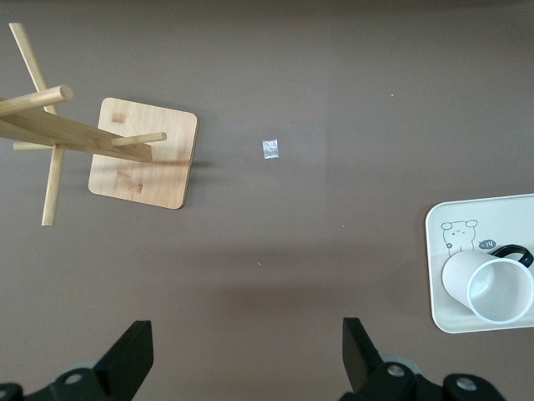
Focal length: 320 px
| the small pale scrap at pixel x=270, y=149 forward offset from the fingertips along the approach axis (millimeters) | 376 |
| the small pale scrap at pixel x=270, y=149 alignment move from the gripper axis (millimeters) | 11 right and 118 up |
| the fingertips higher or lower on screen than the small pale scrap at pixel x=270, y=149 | lower |
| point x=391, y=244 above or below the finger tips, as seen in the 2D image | above |
